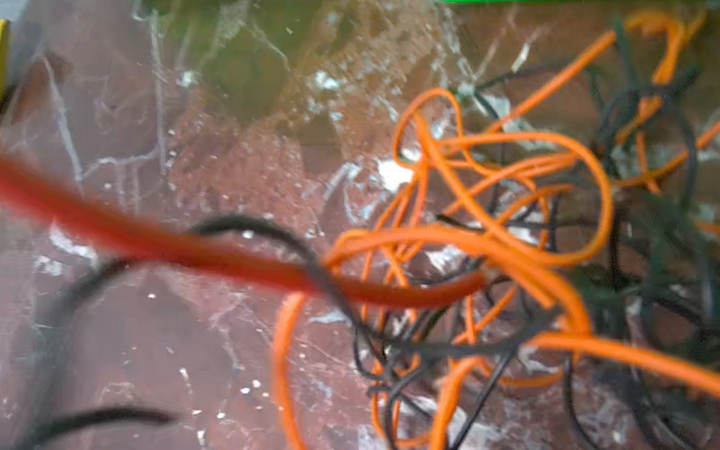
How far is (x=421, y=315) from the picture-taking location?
0.450ft

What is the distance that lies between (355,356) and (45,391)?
0.205 m

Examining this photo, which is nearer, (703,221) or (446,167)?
(703,221)

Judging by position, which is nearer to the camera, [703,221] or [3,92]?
[703,221]

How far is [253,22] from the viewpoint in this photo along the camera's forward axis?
0.873 feet

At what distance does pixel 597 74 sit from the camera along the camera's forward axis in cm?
13.7

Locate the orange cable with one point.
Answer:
[484,238]

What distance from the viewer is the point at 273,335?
0.574 ft

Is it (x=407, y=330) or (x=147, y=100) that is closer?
(x=407, y=330)

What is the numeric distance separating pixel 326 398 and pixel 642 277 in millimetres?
105

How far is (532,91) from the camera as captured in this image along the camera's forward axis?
0.488 feet

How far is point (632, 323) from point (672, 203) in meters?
0.031

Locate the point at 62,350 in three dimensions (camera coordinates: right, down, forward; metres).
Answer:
(-0.162, 0.067, 0.261)

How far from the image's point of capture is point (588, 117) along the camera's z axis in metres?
0.134

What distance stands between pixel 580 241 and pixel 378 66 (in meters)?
0.113

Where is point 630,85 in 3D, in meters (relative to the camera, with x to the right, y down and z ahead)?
(0.080, -0.038, 0.128)

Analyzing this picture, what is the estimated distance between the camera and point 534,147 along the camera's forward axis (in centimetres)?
14.1

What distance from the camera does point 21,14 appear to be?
538mm
